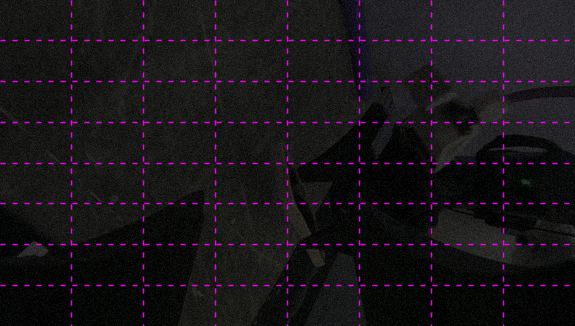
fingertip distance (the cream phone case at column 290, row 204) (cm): 8.4
